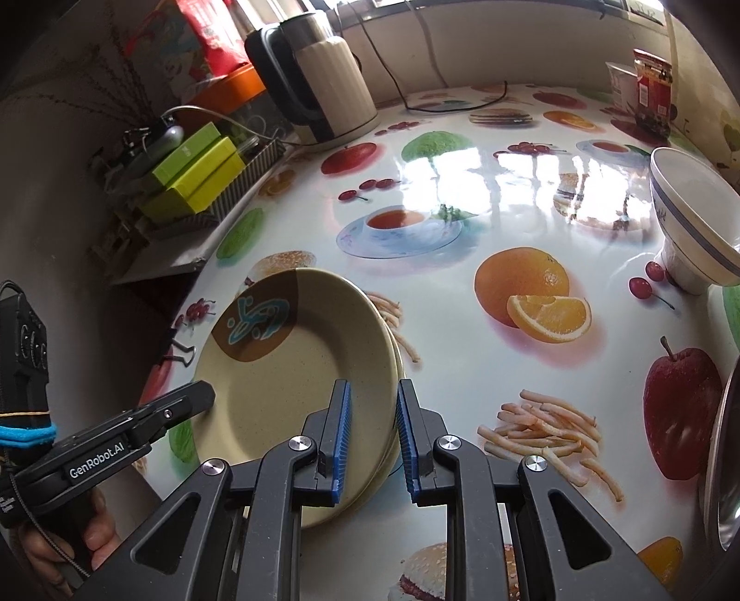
[request] Could you work out the distance between pixel (414, 273) and pixel (305, 488)? (Unit: cm) A rough figure will do. Number only.
[reply] 16
[request] Could you work out the distance between pixel (536, 418) and pixel (218, 173)? (Unit: cm) A rough figure will do. Number only.
[reply] 56
[request] Could you work out the distance between pixel (361, 260) and pixel (449, 398)? (Unit: cm) A rough figure will do. Number only.
[reply] 13
[request] distance camera pixel (218, 173)
(Unit: cm) A rough figure will do. Number only.
[reply] 41
[request] Tell which is farther away: pixel (414, 273) or pixel (536, 418).
[reply] pixel (414, 273)
[request] I want to know how far pixel (305, 488) is from the camera. (Unit: cm) A rough figure will do. Number only.
[reply] 6
